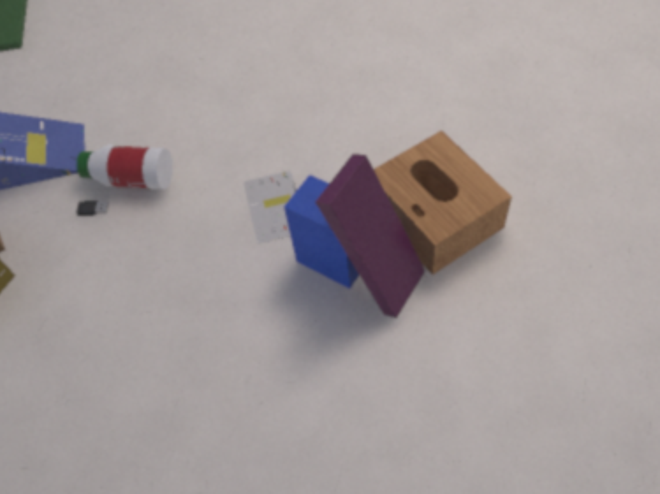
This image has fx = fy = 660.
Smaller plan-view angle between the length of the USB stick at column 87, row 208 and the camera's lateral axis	0 degrees
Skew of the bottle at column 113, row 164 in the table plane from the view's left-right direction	7 degrees
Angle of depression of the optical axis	57 degrees
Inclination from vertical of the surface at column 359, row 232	24 degrees
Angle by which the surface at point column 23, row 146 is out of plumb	60 degrees
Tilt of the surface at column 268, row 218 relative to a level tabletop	0 degrees
